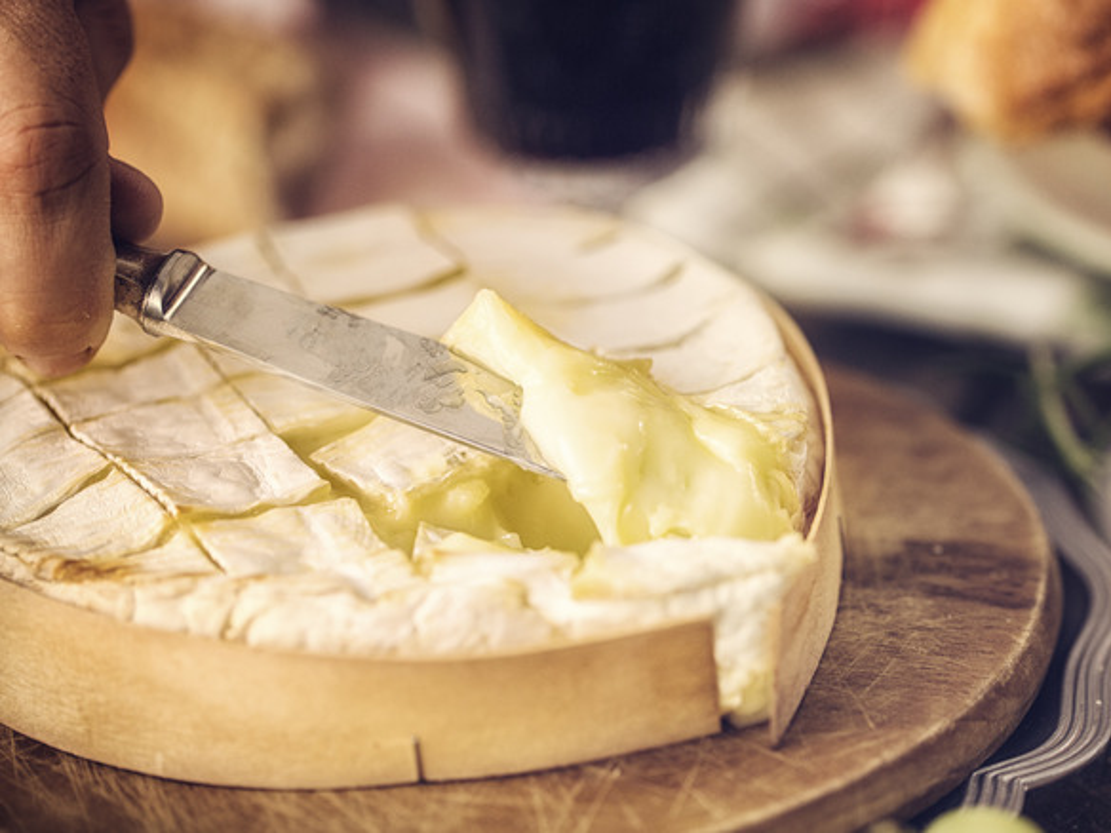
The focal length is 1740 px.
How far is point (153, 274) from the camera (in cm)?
23.8
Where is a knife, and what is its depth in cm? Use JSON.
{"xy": [324, 348], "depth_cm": 24.2}
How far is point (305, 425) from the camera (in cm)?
25.1
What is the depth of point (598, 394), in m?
0.239
